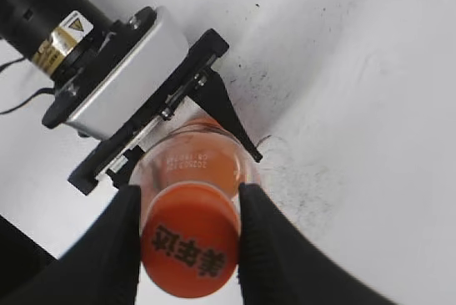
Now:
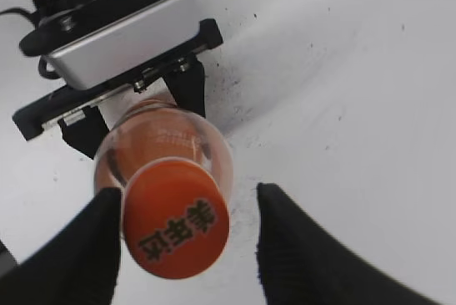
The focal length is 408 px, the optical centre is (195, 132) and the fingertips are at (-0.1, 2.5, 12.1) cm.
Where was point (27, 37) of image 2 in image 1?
[47, 112]
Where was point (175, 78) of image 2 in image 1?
[197, 95]
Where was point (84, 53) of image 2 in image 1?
[94, 109]
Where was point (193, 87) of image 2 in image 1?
[217, 97]
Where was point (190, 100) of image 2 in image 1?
[218, 111]
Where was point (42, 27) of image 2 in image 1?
[56, 100]
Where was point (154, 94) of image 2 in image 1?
[193, 113]
